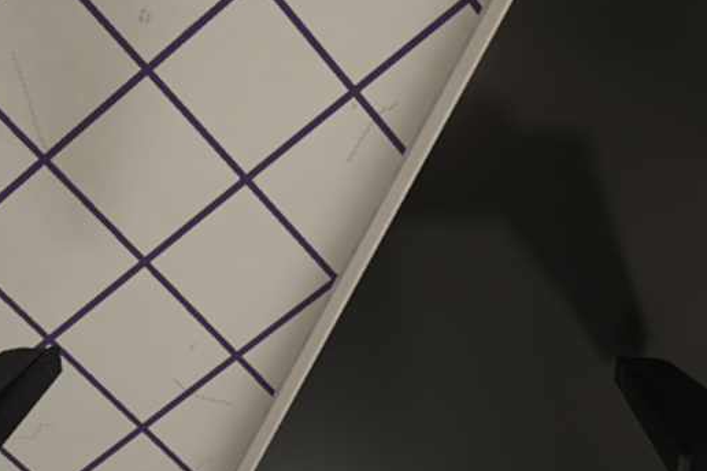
Prompt: The gripper tips — how far from the phone? A rough figure will do.
Response: 4 centimeters

Prompt: The gripper tips — how far from point x=292, y=96?
(A) 6 centimeters (B) 4 centimeters
Response: (B) 4 centimeters

Prompt: The gripper tips — how far from point x=114, y=181?
(A) 8 centimeters (B) 4 centimeters
Response: (B) 4 centimeters

